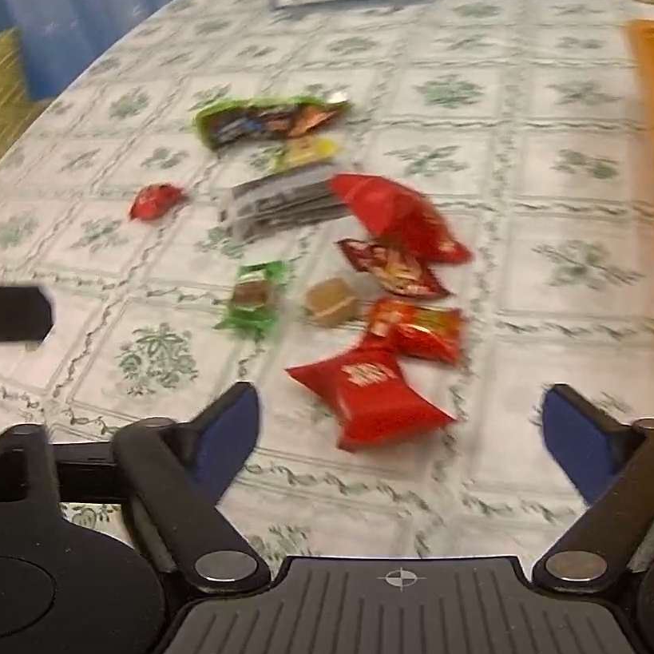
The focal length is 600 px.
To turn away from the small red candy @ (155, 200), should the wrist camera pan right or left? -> Right
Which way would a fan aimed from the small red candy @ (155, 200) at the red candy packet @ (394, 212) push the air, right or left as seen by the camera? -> Right
